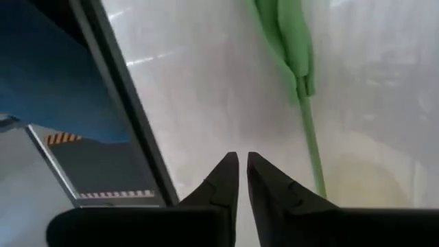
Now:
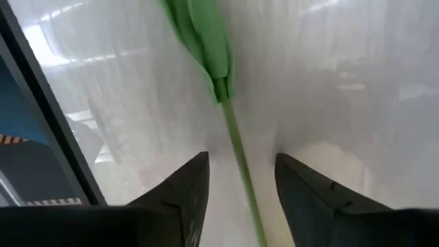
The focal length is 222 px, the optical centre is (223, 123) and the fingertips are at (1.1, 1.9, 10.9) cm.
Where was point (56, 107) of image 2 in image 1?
[136, 102]
